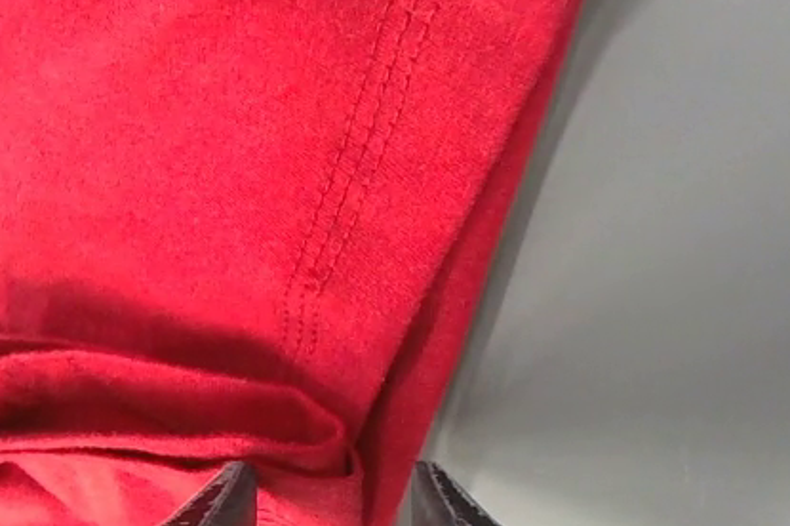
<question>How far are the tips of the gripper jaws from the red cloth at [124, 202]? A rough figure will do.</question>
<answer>About 7 centimeters straight-line.</answer>
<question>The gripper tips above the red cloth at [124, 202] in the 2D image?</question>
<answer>No.</answer>
